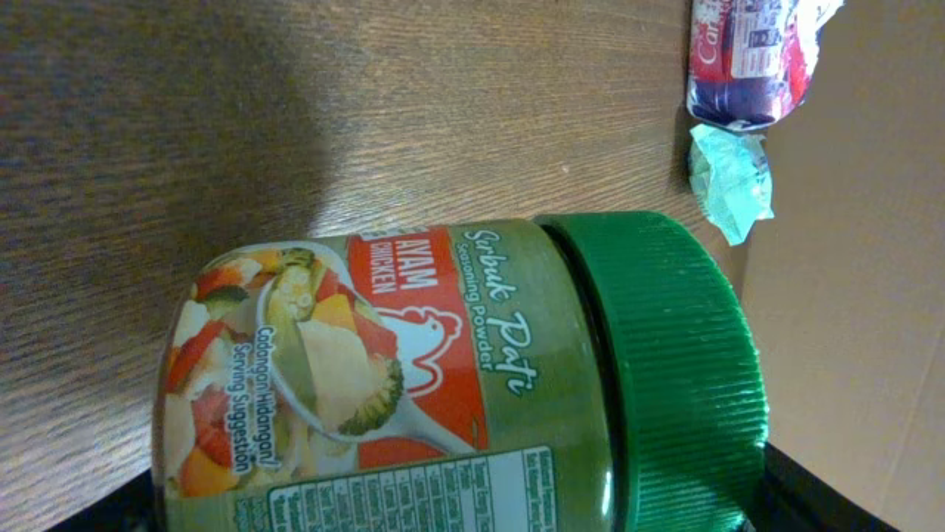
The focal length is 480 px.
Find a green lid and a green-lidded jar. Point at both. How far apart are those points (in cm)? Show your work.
Green lid: at (677, 337), depth ~ 7.7 cm
Green-lidded jar: at (483, 376), depth ~ 7.3 cm
Gap across the image ~ 3.2 cm
Depth gap = 7.7 - 7.3 = 0.4 cm
Distance = sqrt(gap across the image**2 + depth gap**2) = sqrt(3.2**2 + 0.4**2) = 3.2 cm
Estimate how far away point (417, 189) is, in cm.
15.5
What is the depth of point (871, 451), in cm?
53.6
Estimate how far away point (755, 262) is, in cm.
55.9
